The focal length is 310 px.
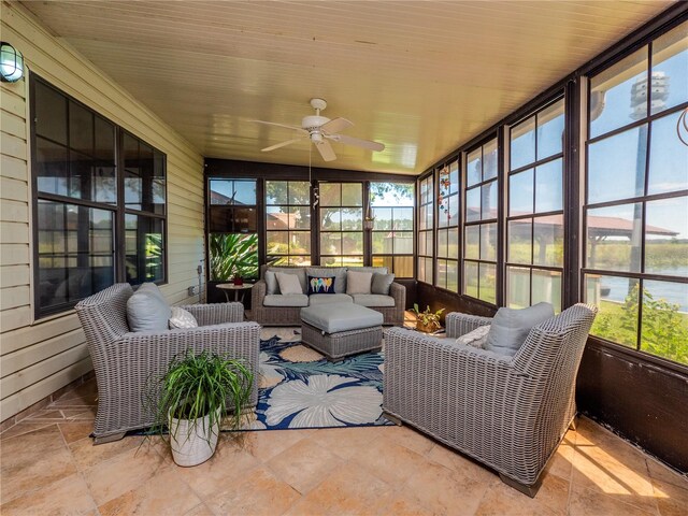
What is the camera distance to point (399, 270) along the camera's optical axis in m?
5.97

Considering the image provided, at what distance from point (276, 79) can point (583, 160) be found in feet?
8.54

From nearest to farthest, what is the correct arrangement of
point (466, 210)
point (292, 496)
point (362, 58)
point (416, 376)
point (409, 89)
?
point (292, 496) < point (416, 376) < point (362, 58) < point (409, 89) < point (466, 210)

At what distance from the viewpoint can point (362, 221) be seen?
5.94 meters

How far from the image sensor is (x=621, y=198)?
2.09m

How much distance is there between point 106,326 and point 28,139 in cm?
152

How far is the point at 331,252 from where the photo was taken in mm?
5910

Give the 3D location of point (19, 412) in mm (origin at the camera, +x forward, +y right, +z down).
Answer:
(2102, -2199, 1047)

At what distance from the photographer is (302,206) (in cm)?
582

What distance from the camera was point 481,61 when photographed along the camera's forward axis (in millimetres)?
2320

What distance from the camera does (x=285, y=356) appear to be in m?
3.34

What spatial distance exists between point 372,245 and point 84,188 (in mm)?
4297

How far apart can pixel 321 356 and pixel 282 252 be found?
2.88 metres

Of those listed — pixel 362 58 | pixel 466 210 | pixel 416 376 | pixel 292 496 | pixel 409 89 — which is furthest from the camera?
pixel 466 210

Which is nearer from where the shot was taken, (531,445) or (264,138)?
(531,445)

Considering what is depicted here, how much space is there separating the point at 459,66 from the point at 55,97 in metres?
3.17

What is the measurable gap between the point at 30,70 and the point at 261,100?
174 centimetres

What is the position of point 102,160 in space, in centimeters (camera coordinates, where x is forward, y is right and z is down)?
(298, -232, -94)

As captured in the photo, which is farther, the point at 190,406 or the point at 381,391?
the point at 381,391

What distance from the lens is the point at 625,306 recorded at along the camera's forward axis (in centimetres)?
208

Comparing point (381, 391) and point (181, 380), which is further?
point (381, 391)

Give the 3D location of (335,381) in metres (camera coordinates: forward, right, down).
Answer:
(2.75, -0.07, 1.09)

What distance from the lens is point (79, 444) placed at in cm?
188
